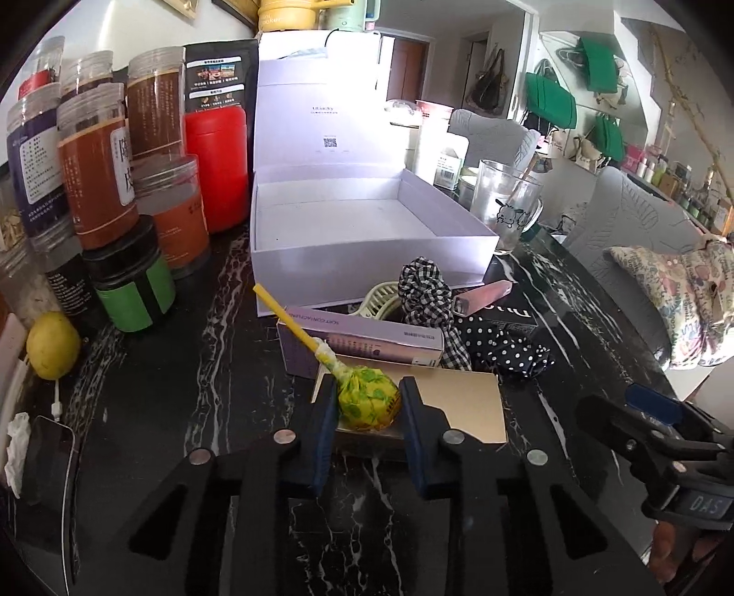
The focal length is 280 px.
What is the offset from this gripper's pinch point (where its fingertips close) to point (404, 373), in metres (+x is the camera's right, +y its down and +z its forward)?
(0.021, -0.002, 0.013)

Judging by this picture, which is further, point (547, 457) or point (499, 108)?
point (499, 108)

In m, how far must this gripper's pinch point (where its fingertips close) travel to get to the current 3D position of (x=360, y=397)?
0.025

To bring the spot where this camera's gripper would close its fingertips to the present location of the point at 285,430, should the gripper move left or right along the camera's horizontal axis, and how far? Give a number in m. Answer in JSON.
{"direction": "left", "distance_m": 0.025}

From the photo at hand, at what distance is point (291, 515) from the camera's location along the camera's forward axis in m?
0.113

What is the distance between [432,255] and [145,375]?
0.817 ft

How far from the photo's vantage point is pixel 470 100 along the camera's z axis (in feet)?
5.673

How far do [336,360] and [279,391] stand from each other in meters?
0.076

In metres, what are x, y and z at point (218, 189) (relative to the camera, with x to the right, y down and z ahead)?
(-0.167, -0.137, 0.266)

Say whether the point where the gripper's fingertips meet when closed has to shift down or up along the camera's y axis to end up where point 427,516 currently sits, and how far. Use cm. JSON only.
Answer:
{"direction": "down", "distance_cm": 7.6}

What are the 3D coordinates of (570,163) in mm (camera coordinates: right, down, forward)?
(1701, -1215, 1633)

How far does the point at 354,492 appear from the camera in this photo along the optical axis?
0.128 m

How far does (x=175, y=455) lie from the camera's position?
123 millimetres

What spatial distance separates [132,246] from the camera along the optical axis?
0.479 feet

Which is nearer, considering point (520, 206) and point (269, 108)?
point (520, 206)

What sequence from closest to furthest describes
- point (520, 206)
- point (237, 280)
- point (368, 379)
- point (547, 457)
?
point (547, 457) → point (368, 379) → point (237, 280) → point (520, 206)

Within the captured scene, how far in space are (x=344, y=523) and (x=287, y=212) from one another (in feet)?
1.143

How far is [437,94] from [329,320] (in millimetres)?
3736

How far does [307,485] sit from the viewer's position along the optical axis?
0.065 meters

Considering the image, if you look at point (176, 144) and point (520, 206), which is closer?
point (176, 144)

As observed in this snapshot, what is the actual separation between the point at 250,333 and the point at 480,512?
0.192 m

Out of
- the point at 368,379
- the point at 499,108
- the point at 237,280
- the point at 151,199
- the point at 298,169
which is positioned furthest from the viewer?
the point at 499,108

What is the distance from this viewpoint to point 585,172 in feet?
5.018

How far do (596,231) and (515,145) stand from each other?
305 mm

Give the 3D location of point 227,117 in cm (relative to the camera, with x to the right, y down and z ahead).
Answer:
(-15.1, -21.2, 22.7)

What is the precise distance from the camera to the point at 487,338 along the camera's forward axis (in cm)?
19.1

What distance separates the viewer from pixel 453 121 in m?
0.809
